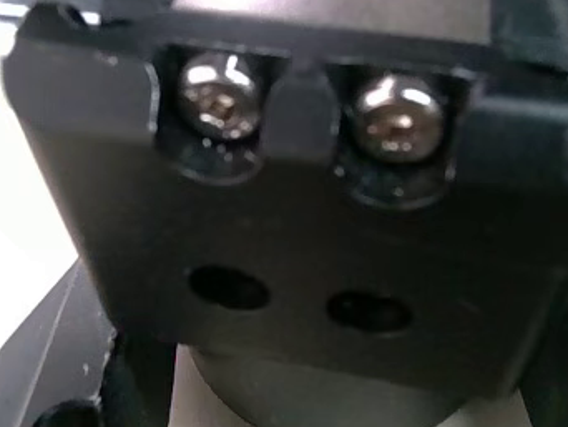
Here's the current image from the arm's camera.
How far apart are point <362, 401> and point <72, 313> in real space, point to point in centimeters? -> 3.4
Camera-to-point <170, 218> range in centimeters? -> 5.1
Which is closer: point <72, 313>, point <22, 105>? -> point <22, 105>
Give me the range from the camera to point <362, 401>. In centimeters, please. -> 7.6
Camera distance of point <223, 412> in centimeters? -> 9.1
Hey, which is nearer the camera, point <311, 416> or point <244, 203>? -> point <244, 203>
Quick check: how far is point <170, 218> from point <223, 412> in centimeters? -> 4.8
What is the direct line distance between point <244, 203> and point <311, 416> in centimeters? -> 4.0
